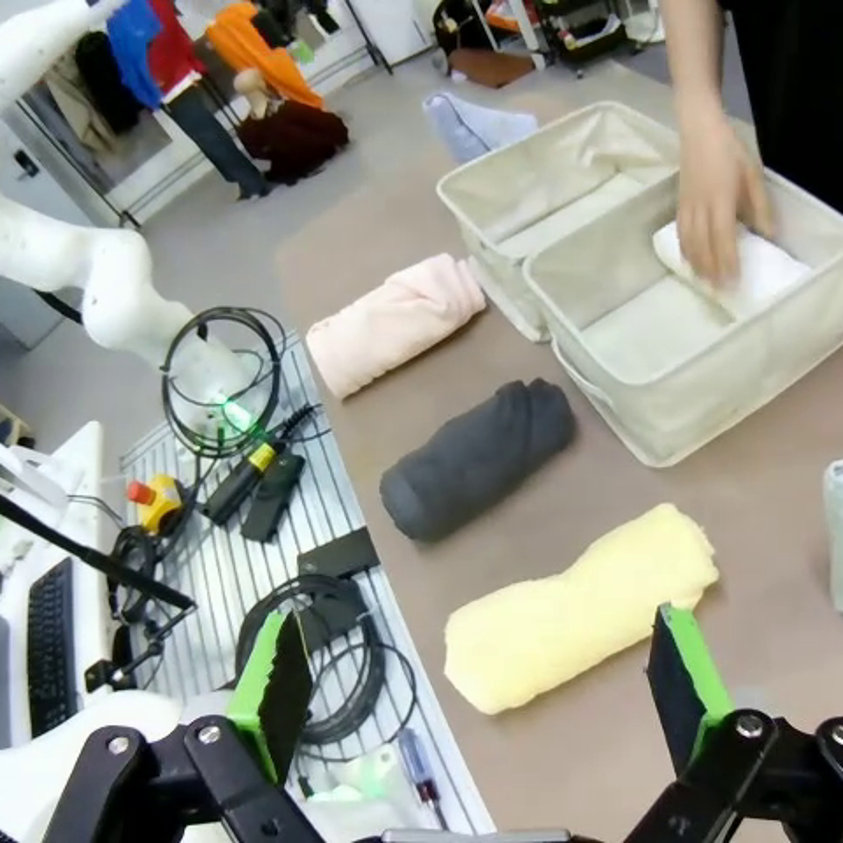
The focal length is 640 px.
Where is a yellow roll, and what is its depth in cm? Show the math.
Pixel: (587, 606)
Endpoints: (447, 679), (710, 544)
Span in pixels = √((710 - 447)² + (679 - 544)²) = 296 px
Actual span ≈ 24.1 cm
Depth = focal length × actual span / span in pixels = 640 × 24.1 / 296 = 52.1 cm
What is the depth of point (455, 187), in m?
0.778
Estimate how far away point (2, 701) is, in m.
0.855
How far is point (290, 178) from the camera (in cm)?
331.0
